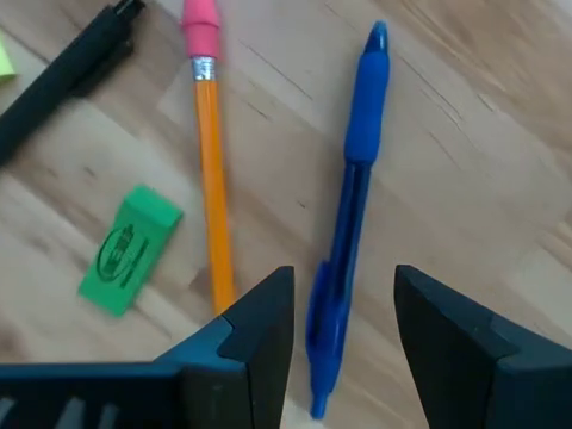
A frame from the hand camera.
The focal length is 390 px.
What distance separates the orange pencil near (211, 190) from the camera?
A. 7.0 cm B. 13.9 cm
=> B. 13.9 cm
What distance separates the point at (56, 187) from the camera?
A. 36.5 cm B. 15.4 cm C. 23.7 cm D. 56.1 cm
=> B. 15.4 cm
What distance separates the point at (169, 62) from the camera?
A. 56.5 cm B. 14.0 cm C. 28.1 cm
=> B. 14.0 cm
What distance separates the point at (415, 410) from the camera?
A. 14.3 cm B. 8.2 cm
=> A. 14.3 cm
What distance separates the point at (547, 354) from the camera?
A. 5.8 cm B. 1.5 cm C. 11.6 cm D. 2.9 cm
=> A. 5.8 cm
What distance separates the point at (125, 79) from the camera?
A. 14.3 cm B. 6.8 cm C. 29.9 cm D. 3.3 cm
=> A. 14.3 cm
